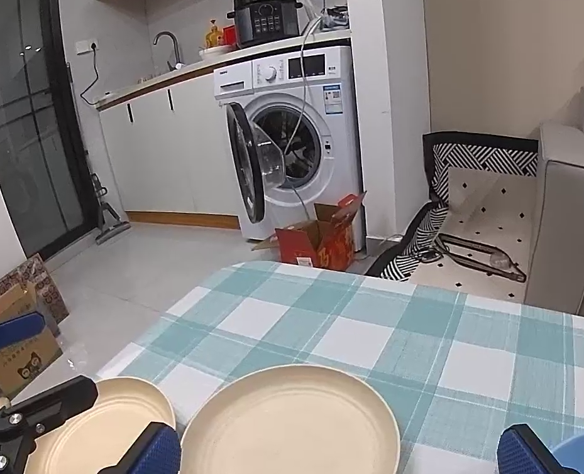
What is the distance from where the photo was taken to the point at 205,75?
1692mm

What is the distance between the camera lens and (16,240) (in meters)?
1.419

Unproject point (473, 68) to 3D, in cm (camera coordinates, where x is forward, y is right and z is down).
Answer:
(148.1, 76.3, -80.2)

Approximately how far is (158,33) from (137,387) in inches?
104.34

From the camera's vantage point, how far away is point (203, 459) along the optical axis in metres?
0.307

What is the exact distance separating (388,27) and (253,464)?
1.333 m

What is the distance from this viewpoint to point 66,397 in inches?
6.16

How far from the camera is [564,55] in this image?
3.946 feet

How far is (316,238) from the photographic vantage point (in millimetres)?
1318

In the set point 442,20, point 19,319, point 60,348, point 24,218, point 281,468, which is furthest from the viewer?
point 24,218

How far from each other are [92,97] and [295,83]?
164.5cm

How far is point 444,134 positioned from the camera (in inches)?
65.10

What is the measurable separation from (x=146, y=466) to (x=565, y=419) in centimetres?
37.1

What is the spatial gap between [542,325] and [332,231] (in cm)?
98.2

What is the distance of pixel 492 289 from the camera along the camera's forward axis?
120.5cm

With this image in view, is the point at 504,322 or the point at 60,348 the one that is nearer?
the point at 504,322

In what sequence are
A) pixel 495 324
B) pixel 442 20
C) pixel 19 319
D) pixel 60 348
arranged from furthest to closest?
1. pixel 442 20
2. pixel 60 348
3. pixel 495 324
4. pixel 19 319

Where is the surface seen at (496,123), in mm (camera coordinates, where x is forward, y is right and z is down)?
(1522, 887, -559)

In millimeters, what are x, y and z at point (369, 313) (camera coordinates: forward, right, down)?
(481, 100, 97)

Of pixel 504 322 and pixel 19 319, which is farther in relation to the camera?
pixel 504 322

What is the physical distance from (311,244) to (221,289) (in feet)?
2.347

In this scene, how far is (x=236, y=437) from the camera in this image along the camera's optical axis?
1.089 feet

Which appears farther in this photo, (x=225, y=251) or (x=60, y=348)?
(x=225, y=251)
